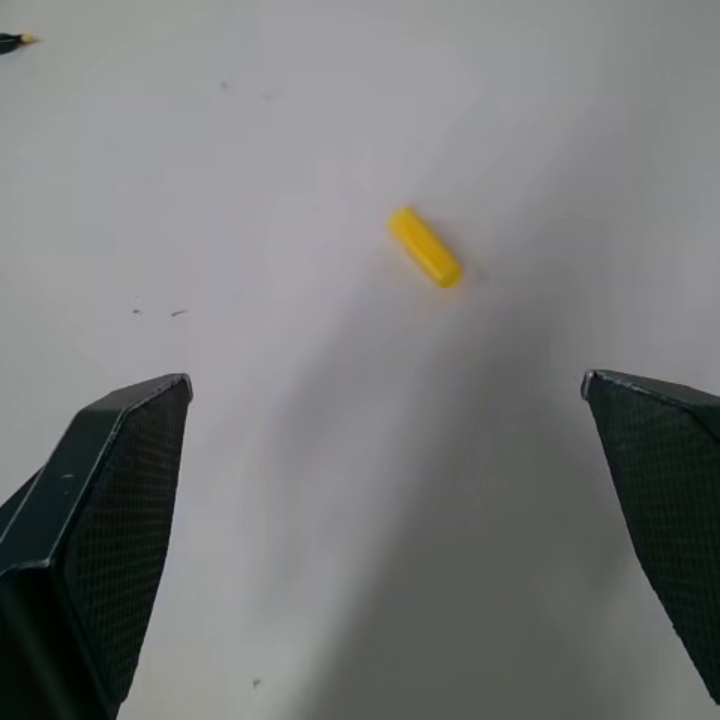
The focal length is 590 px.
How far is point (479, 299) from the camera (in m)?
0.20
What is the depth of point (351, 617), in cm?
16.4
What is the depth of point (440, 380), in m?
0.19
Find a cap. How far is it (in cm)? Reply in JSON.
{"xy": [423, 246], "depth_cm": 20.7}
